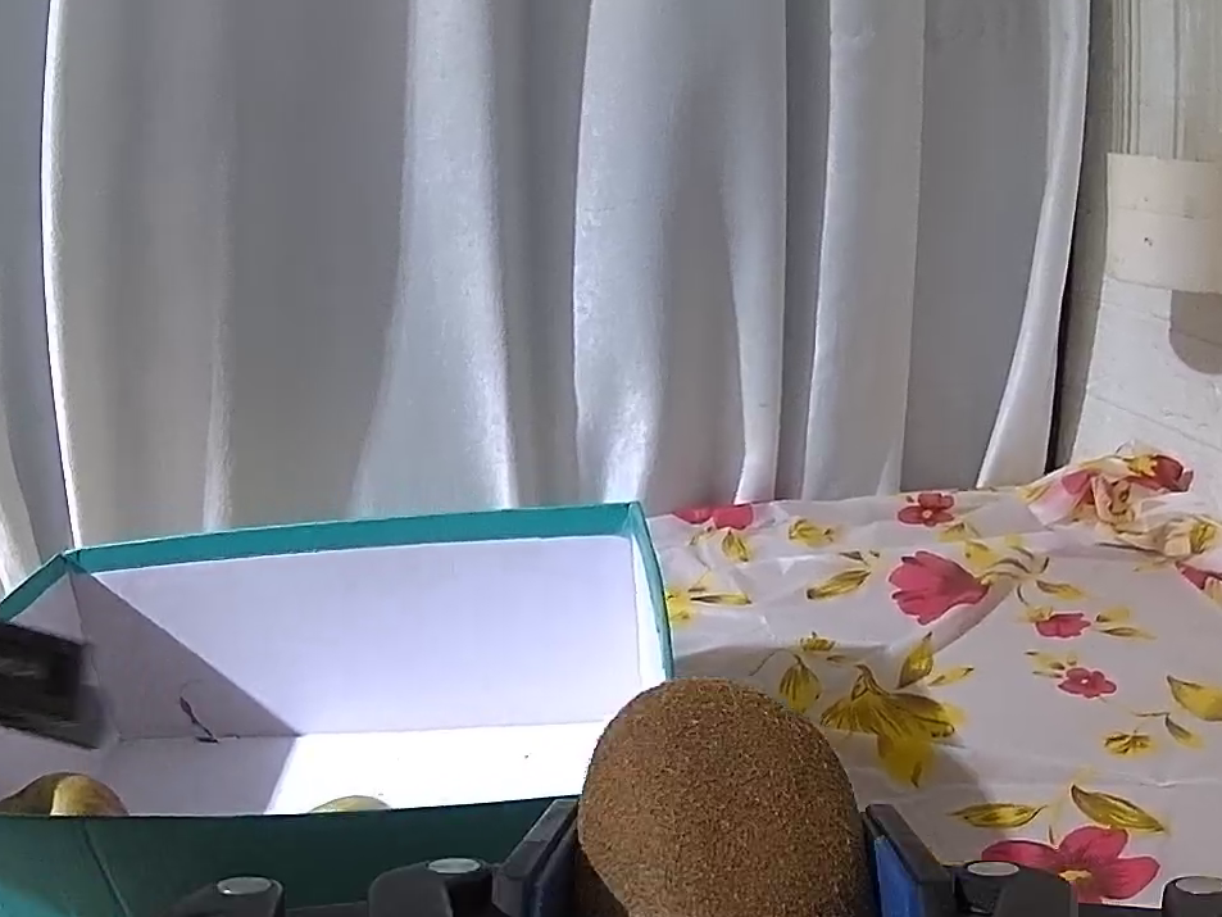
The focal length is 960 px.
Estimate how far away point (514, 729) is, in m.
0.439
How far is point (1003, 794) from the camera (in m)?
0.388
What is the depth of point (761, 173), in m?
0.558
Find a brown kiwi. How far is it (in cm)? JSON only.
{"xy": [721, 875], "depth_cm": 10.7}
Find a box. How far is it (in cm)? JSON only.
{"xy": [67, 875], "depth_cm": 21.1}
